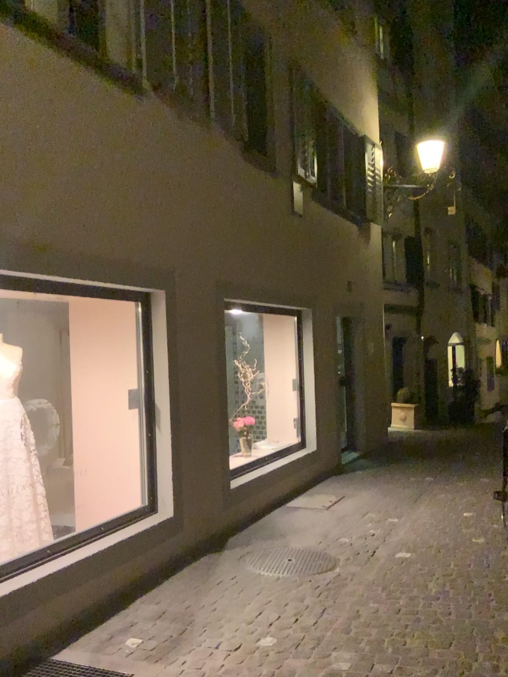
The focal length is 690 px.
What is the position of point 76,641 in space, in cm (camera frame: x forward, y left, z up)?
(375, 97, -166)

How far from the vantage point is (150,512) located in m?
4.96

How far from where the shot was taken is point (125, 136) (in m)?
4.75

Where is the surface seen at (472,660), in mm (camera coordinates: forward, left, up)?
(3248, -1055, -1556)

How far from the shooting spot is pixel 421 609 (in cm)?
393

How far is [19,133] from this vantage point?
3772 mm

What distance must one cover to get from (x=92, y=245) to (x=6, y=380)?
1165 mm

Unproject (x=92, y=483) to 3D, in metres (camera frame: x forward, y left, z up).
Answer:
(4.66, 1.09, -0.99)

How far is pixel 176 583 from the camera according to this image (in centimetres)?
458

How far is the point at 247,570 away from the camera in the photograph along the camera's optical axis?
4.82 metres

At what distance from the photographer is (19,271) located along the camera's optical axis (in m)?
3.76

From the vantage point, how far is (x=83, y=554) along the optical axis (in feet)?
13.7

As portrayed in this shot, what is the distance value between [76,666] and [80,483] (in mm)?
1354

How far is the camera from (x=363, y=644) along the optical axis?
3.53 metres
